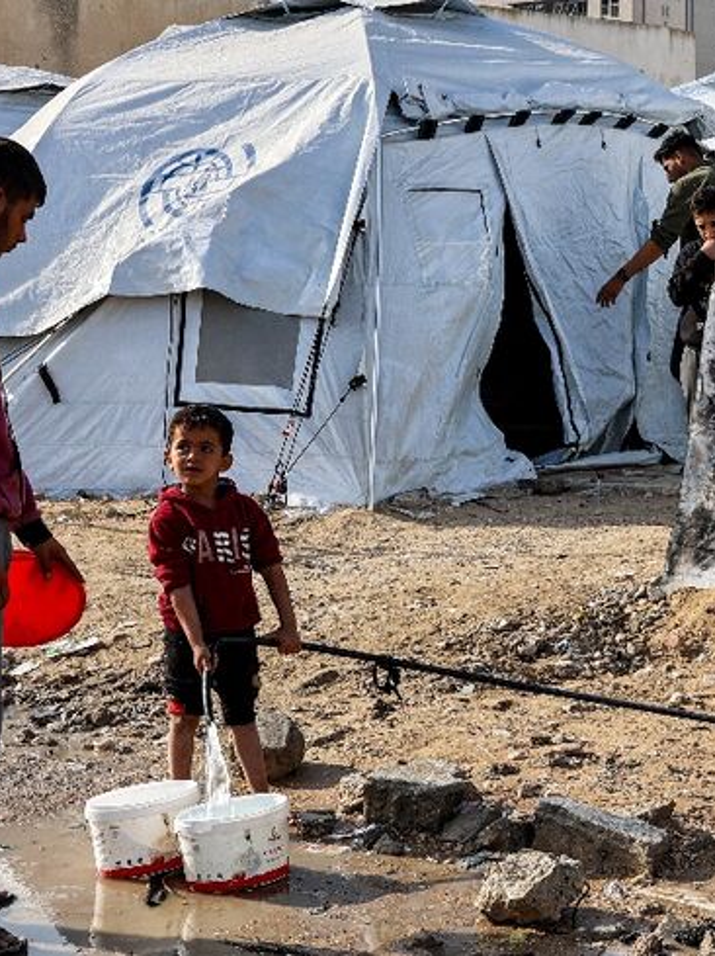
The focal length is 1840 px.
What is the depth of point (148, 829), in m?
4.215
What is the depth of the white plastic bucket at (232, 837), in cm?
408.2
